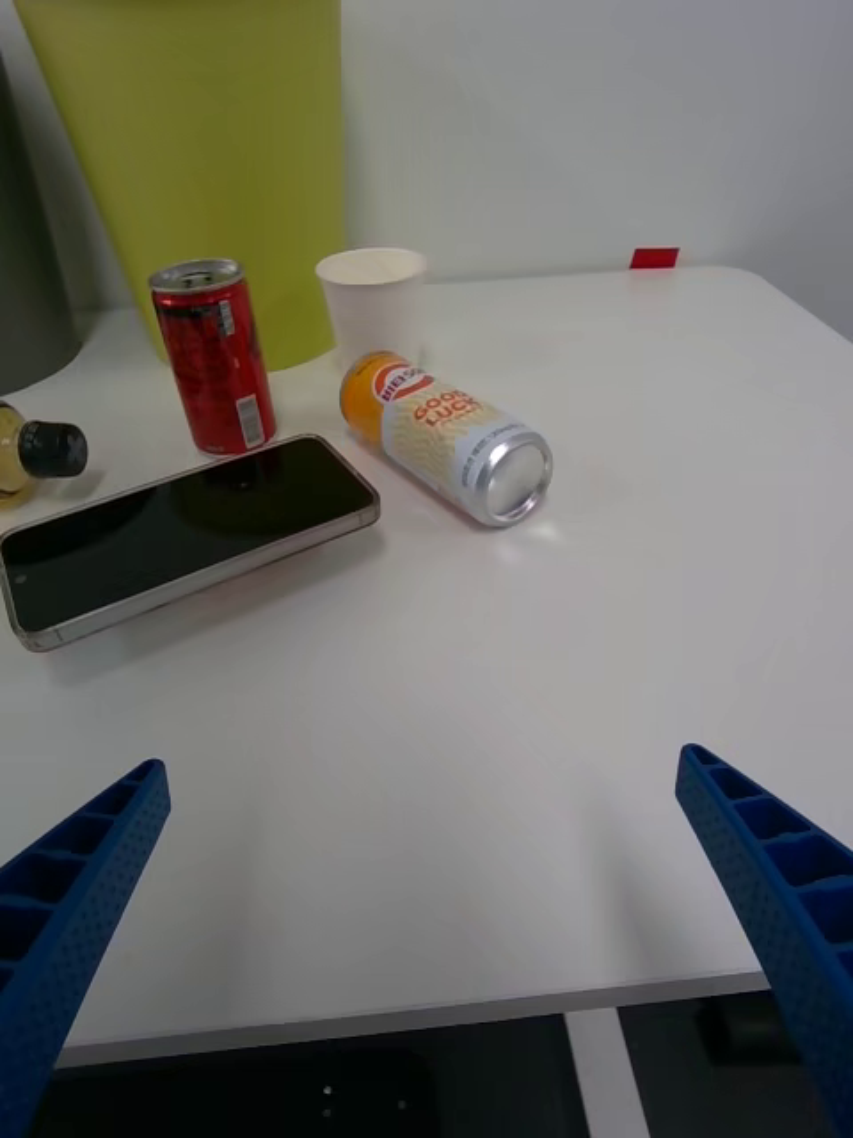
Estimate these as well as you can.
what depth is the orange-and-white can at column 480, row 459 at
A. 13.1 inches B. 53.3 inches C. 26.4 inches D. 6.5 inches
A
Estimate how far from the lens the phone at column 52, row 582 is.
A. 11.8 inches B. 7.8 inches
A
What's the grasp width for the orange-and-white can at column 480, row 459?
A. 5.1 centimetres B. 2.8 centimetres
A
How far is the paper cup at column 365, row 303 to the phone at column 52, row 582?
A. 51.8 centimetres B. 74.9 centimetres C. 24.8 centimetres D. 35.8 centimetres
C
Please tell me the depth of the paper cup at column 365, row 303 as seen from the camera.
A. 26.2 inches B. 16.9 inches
B
